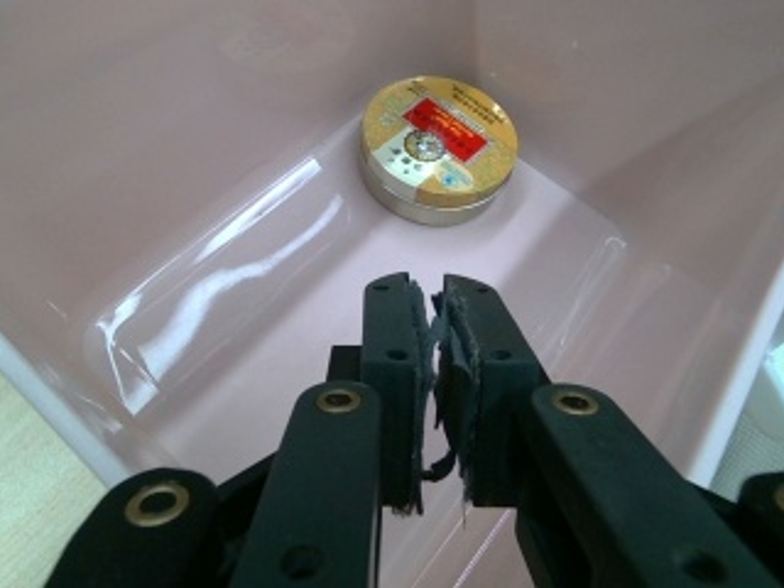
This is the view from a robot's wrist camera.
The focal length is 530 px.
Width-wise, the round gold tin located at (437, 131) comes in at 6.8 cm.
The camera is separated from the round gold tin located at (437, 131) by 23.3 cm.
